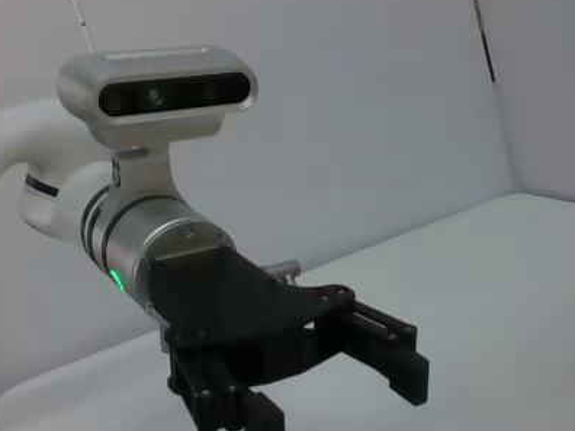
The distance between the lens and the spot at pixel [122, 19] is 88 cm.
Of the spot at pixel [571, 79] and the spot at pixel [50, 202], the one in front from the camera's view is the spot at pixel [50, 202].
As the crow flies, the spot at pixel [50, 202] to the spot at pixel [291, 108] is 42 cm.
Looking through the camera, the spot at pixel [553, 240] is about 82 cm away.
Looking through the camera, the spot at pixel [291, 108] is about 94 cm away.
